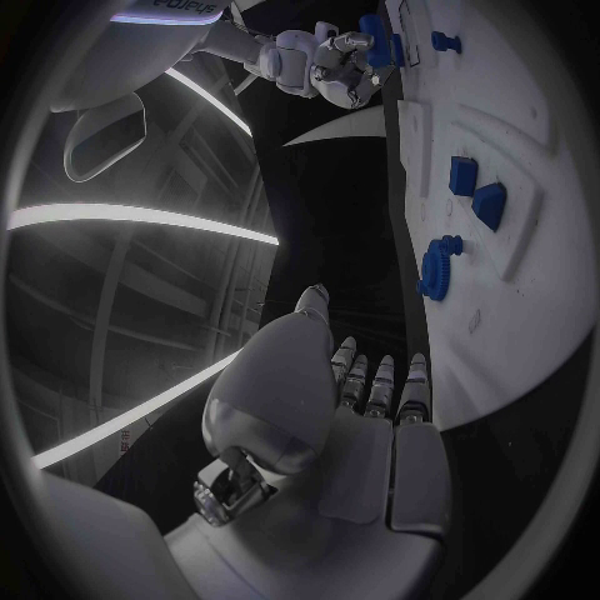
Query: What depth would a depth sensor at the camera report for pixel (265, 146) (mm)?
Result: About 1156 mm
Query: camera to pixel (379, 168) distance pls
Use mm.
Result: About 955 mm
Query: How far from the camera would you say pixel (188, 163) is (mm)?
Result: About 1946 mm
